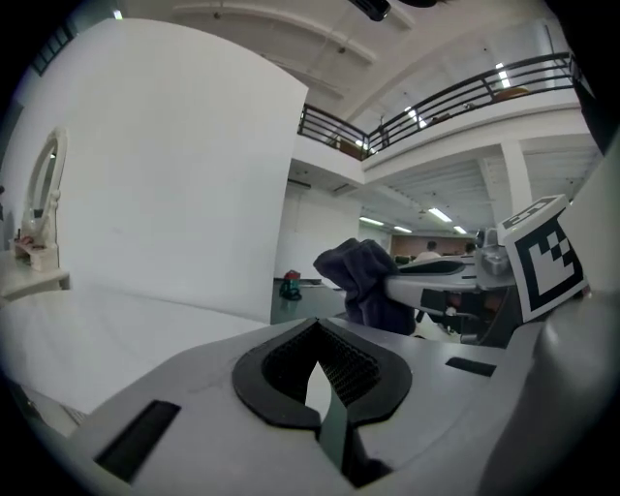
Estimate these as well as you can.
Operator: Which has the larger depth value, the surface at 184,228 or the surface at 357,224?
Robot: The surface at 357,224
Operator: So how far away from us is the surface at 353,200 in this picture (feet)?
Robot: Roughly 13.9 ft
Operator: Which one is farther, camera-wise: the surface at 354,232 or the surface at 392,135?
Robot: The surface at 354,232
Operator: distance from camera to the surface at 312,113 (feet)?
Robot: Roughly 7.7 ft
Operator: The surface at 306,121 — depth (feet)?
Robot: Roughly 7.6 ft
